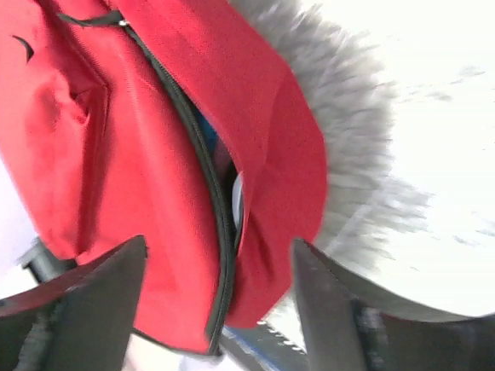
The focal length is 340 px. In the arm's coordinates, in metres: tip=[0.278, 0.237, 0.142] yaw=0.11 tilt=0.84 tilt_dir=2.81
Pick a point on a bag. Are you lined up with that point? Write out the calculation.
Bag: pixel (98, 87)
Going straight down, the gripper lands at: (359, 158)
Gap right in the picture ≈ -0.132 m
Gap up in the picture ≈ 0.045 m
Picture right, in the arm's axes = (cos(yaw), sin(yaw)) = (cos(0.11), sin(0.11)) = (0.994, 0.110)
Picture up, in the arm's axes = (-sin(yaw), cos(yaw)) = (-0.110, 0.994)
Move = gap right · picture right + gap up · picture up = -0.132 · (0.994, 0.110) + 0.045 · (-0.110, 0.994) = (-0.136, 0.030) m
Target = tip + move = (0.278, 0.237) + (-0.136, 0.030) = (0.142, 0.267) m
Length of the move = √((-0.136)² + 0.030²) = 0.139 m
Lined up (within 0.02 m)? 0.139 ≥ 0.02, so no
